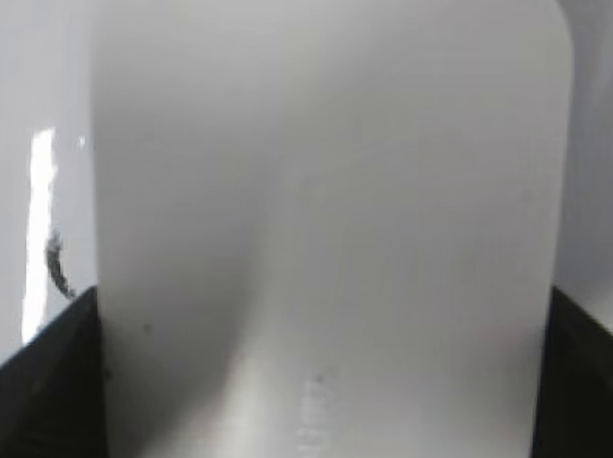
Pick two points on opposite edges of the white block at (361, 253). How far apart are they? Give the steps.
Physical size ≈ 6.0 cm
Opposite edges: (99, 253), (555, 253)
Apparent size = 555 - 99 = 456 px
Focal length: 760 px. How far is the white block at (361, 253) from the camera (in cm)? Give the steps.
Distance from the camera = focal length × physical size / apparent size = 760 × 6.0 / 456 = 10.0 cm
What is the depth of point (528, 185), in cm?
9.7
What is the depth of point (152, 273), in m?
0.101
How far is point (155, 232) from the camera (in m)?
0.099
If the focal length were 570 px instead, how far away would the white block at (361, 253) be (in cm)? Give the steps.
Distance from the camera = focal length × physical size / apparent size = 570 × 6.0 / 456 = 7.5 cm
